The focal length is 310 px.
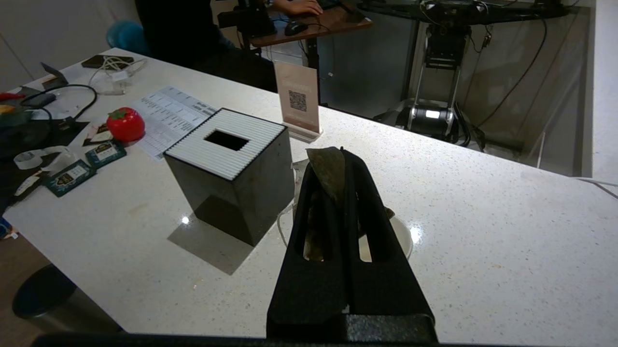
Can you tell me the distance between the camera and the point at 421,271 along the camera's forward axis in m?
0.450

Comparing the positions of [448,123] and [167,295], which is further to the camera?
[448,123]

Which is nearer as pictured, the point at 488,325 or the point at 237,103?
the point at 488,325

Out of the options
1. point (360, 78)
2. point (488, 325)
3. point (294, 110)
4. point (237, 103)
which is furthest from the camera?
point (360, 78)

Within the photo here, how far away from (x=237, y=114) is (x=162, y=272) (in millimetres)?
279

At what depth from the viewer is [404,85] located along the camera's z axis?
1.750 m

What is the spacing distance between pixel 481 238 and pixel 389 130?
308mm

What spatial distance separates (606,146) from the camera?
0.604 meters

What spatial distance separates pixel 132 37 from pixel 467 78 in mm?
1707

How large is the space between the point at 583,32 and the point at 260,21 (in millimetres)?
1329

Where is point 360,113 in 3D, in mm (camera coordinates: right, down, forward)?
(342, -429, 2059)

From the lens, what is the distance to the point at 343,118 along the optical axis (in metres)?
0.741

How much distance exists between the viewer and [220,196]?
449mm

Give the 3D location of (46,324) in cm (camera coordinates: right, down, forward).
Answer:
(-87.8, 48.8, 103.0)

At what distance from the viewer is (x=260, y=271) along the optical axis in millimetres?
475

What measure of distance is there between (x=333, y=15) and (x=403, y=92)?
2.082 feet

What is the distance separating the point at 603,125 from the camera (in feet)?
2.144

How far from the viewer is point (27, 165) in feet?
2.289

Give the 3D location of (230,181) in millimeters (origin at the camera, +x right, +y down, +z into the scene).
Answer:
(-103, 5, 404)

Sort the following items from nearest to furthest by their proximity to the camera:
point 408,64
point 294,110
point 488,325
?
point 488,325 → point 294,110 → point 408,64

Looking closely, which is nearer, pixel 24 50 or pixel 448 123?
pixel 448 123

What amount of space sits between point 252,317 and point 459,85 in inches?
64.63

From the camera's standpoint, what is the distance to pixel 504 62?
144.7 centimetres
